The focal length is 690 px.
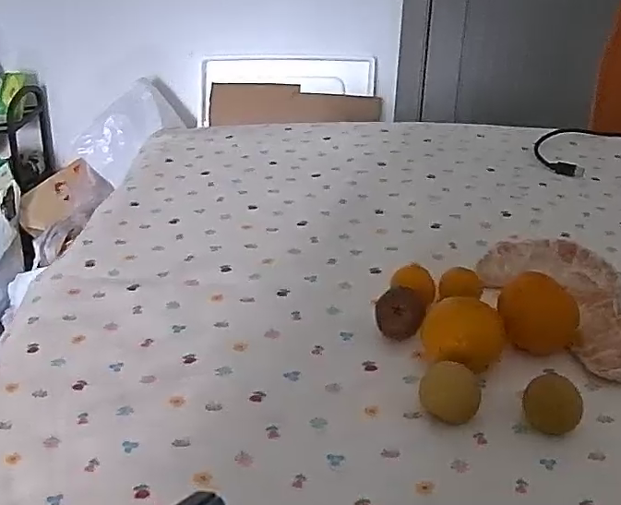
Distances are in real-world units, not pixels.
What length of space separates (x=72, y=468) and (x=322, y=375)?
4.98 inches

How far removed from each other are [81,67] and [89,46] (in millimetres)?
65

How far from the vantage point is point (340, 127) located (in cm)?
65.4

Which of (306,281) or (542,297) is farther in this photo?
(306,281)

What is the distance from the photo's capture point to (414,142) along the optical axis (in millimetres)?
610

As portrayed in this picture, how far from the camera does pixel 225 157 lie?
0.589 meters

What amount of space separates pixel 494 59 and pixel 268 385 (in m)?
1.665

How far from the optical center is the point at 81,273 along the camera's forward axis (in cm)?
41.5

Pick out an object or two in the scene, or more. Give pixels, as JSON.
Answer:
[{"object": "black cable", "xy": [565, 170]}]

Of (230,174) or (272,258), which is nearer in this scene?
(272,258)

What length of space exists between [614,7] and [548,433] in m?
1.754

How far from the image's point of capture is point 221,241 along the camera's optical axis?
448 millimetres

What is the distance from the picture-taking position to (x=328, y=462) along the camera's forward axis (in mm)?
275

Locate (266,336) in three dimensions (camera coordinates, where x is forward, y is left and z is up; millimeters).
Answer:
(355, 23, -43)

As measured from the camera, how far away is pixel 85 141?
5.644 ft

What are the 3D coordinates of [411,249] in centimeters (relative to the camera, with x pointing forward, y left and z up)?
(43.5, -6.4, 0.2)

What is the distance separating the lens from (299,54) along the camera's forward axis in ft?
5.984

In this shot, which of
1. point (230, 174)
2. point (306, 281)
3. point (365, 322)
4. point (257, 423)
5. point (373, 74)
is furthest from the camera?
point (373, 74)
